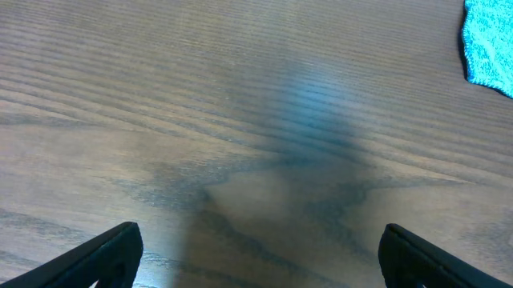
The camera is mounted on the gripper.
Lining the jaws up with the blue cloth at pixel (486, 33) requires a translation of 202 mm right and 61 mm up.
The forward distance from the fingertips along the tool axis to the blue cloth at pixel (486, 33) is 177 mm.
